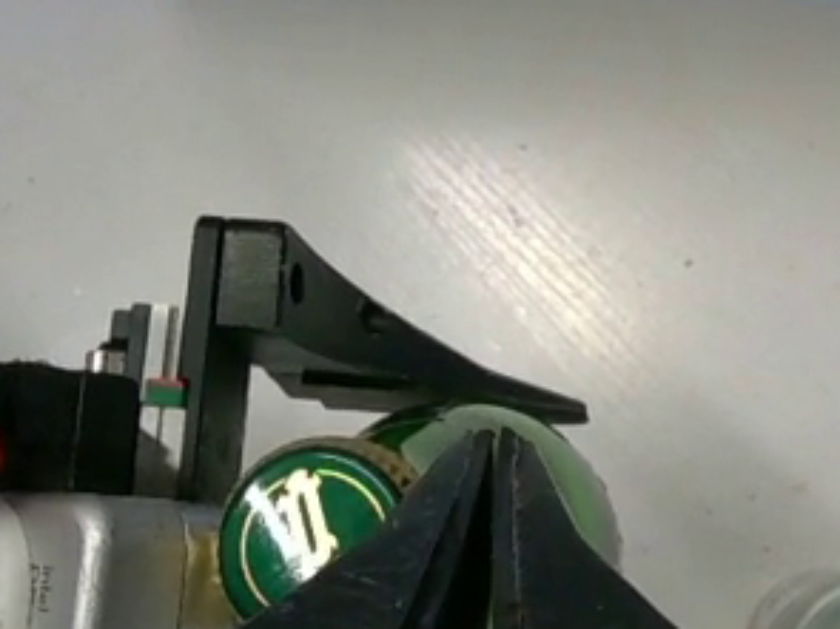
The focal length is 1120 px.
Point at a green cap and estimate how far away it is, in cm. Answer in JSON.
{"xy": [320, 493], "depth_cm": 15.2}
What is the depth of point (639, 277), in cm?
47.8
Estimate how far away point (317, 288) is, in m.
0.223
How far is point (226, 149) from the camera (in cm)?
49.9
